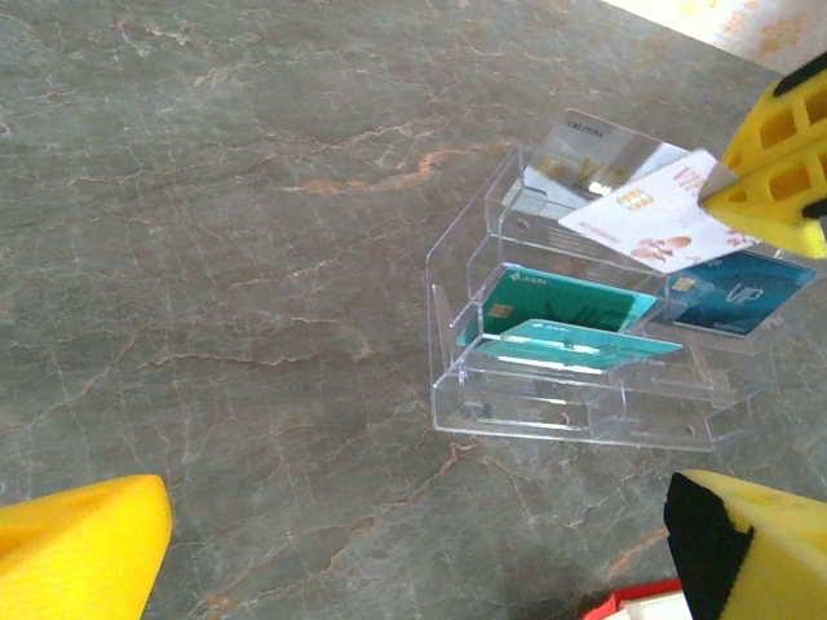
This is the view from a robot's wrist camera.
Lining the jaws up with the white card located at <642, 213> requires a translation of 92 millimeters to the right and 19 millimeters up.
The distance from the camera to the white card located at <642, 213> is 204 millimeters.
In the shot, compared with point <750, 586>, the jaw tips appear higher.
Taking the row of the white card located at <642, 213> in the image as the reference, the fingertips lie below it.
